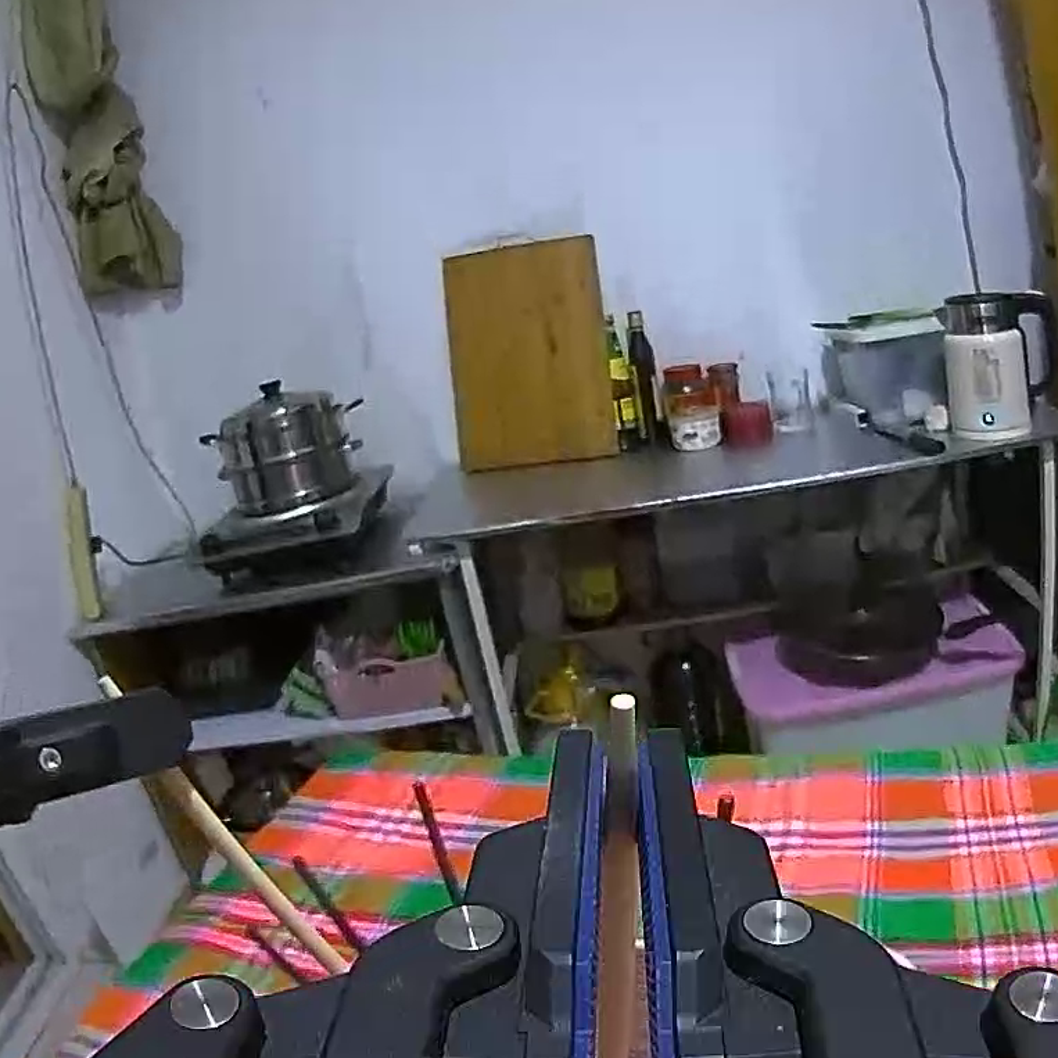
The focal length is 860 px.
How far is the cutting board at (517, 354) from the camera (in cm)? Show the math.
True span ≈ 31.7 cm
Opposite edges: (450, 362), (604, 344)
Span in pixels = √((604 − 450)² + (362 − 344)²) = 155 px
Depth = focal length × true span ÷ span in pixels = 860 × 31.7 ÷ 155 = 175.9 cm
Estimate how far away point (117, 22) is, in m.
1.431
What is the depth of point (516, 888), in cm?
9.0
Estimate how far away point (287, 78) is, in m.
1.518
